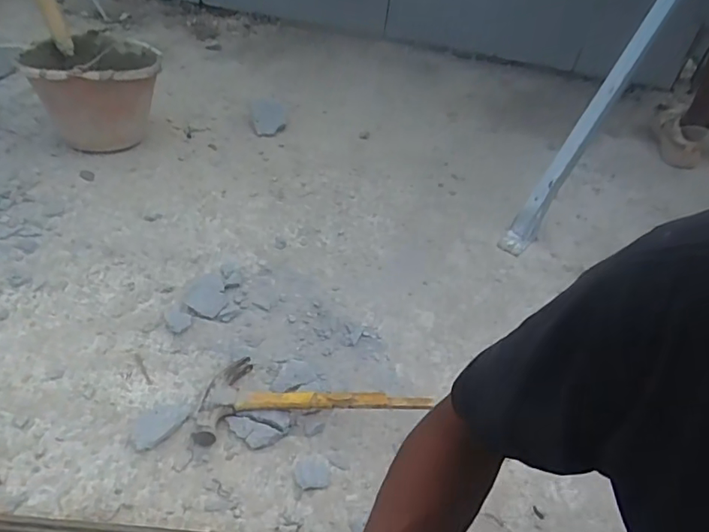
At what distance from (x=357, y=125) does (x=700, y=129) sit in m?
0.871

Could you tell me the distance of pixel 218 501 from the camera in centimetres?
63.6

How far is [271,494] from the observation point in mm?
648

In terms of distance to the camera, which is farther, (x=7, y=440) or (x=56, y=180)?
(x=56, y=180)

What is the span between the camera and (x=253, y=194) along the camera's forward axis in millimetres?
1072

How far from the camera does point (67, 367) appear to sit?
0.745 meters

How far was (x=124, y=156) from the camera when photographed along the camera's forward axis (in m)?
1.134

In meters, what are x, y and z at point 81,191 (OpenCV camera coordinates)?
(-0.533, -0.146, 1.029)

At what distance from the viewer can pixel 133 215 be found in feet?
3.292

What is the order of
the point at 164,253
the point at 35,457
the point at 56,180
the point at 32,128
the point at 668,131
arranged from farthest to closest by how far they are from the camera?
the point at 668,131
the point at 32,128
the point at 56,180
the point at 164,253
the point at 35,457

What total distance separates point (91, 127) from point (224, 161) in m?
0.273

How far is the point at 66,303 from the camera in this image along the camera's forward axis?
833 mm

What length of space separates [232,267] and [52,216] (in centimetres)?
36.6

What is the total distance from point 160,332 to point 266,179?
0.435 meters

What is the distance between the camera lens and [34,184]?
3.340ft

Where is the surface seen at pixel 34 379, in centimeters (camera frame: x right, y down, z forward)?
(-43.9, 15.5, 72.6)

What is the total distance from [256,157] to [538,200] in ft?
2.027

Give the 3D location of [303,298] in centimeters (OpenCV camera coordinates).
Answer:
(-8.6, 5.4, 88.2)

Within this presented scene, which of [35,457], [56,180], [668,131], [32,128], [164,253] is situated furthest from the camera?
[668,131]

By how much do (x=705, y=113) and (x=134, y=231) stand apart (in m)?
1.435

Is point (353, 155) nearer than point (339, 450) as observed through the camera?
No

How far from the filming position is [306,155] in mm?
1223
